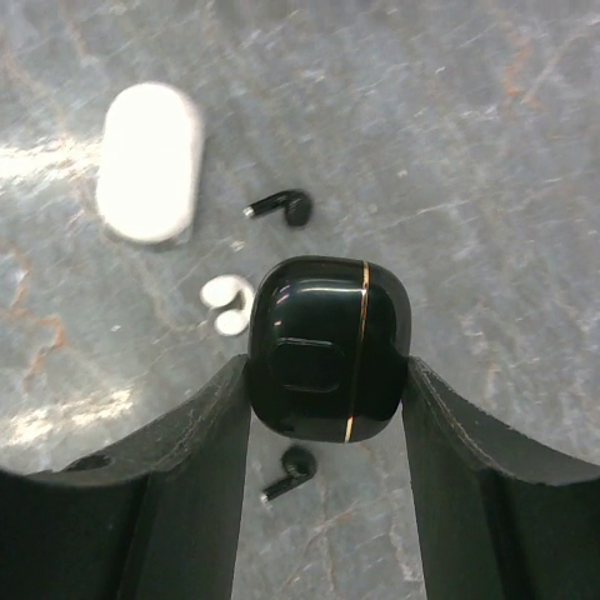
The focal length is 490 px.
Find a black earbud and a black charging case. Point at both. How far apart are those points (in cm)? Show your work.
Black earbud: pixel (296, 203), depth: about 23.3 cm
Black charging case: pixel (330, 318), depth: about 12.5 cm
Gap across the image: about 5.4 cm
Depth gap = 23.3 - 12.5 = 10.8 cm
Total distance = sqrt(gap across the image^2 + depth gap^2) = sqrt(5.4^2 + 10.8^2) = 12.1 cm
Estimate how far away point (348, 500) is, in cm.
25.6
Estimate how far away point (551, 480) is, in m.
0.060
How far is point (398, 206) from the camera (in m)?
0.261
